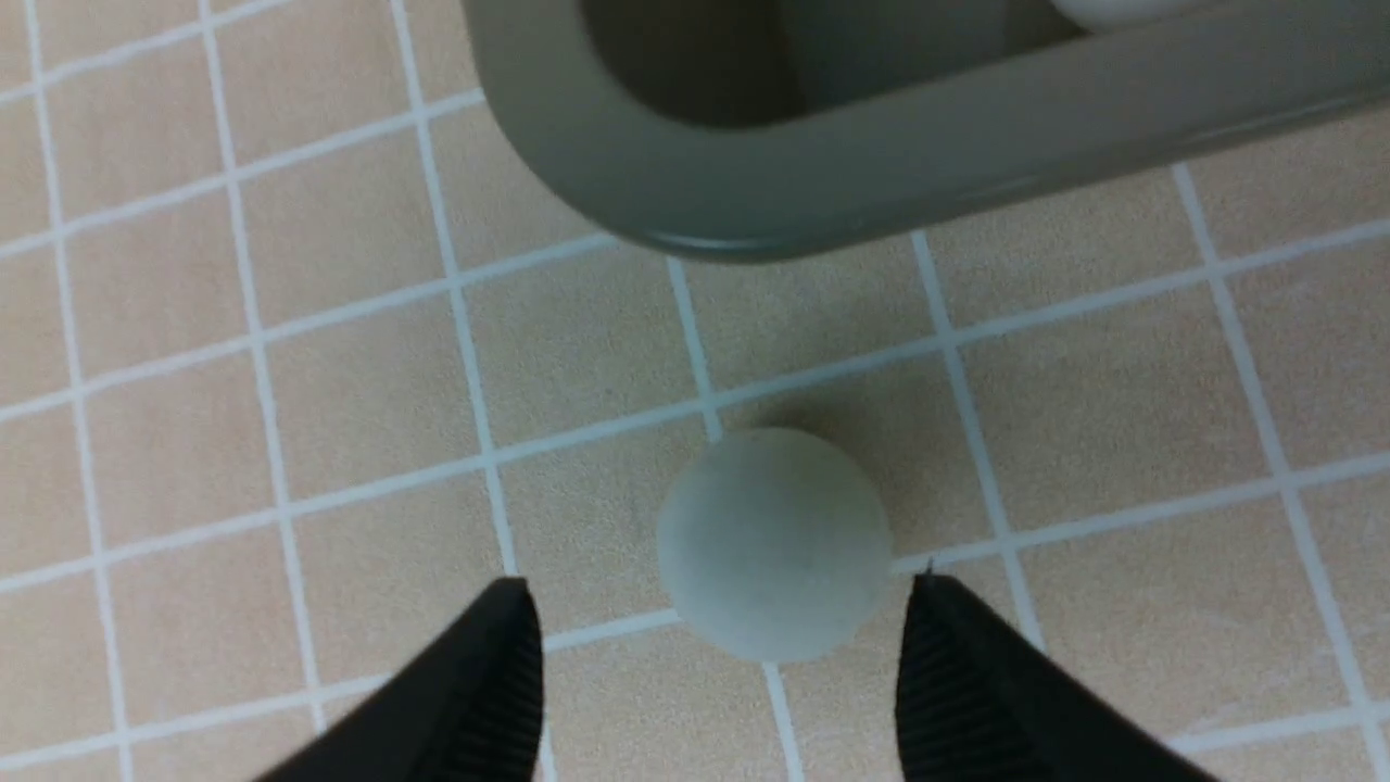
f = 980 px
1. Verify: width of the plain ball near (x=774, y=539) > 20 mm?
Yep
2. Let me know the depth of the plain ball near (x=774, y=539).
15.3 cm
